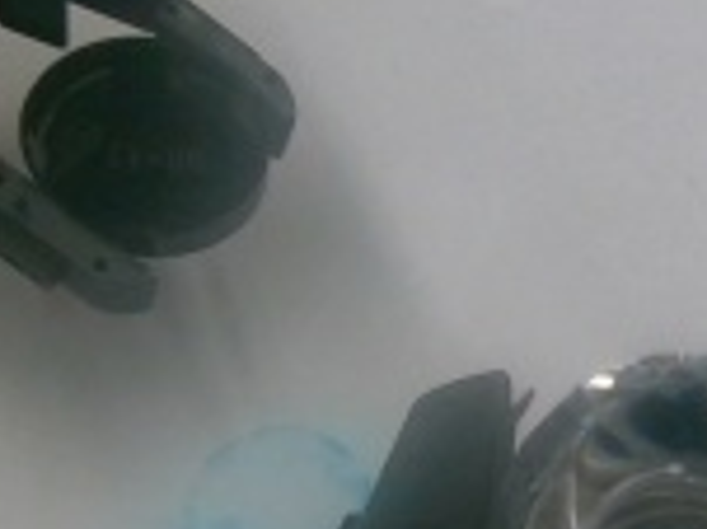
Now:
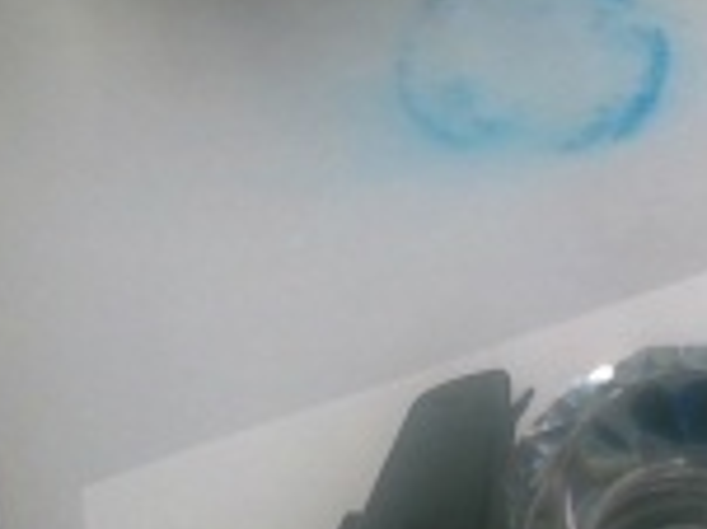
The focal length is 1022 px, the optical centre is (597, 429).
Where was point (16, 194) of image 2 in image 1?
out of view
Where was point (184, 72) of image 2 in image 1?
[29, 515]
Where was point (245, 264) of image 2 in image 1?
out of view
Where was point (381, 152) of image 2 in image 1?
out of view
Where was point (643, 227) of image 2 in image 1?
out of view
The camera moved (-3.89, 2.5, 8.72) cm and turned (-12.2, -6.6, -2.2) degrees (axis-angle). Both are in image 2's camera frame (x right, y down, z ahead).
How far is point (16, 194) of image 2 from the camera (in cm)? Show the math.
In image 1: out of view, so can't triangulate
Estimated depth ≈ 17.7 cm
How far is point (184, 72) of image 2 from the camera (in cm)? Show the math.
In image 1: (29, 515)
Lens distortion: small
Corrected for the turn = (29, 515) rotated by (12.2, 6.6, 2.2) degrees = (173, 279)
Disparity in y = 279 − 72 = 207 px
Pixels from centre = 279 − 429 = -150 px
Depth = (focal length × move down − pixels from centre × move ahead) / disparity = (1022 × 2.5 − (-150) × 8.72) / 207 = (2555 − (-1308)) / 207 = 3863 / 207 = 18.7 cm
